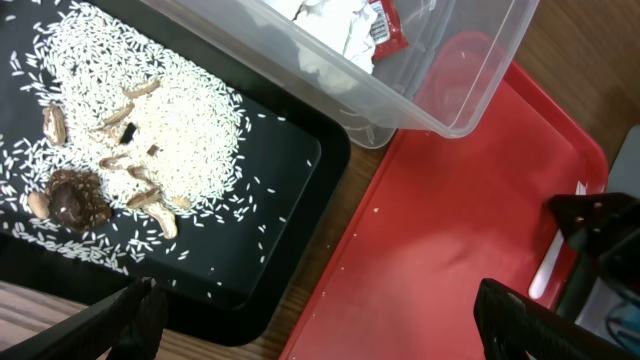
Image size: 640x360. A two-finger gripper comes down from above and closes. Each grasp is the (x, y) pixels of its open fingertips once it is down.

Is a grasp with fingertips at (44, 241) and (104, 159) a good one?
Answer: Yes

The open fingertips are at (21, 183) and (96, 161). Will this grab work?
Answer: No

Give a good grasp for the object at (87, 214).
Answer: [[32, 218], [114, 187]]

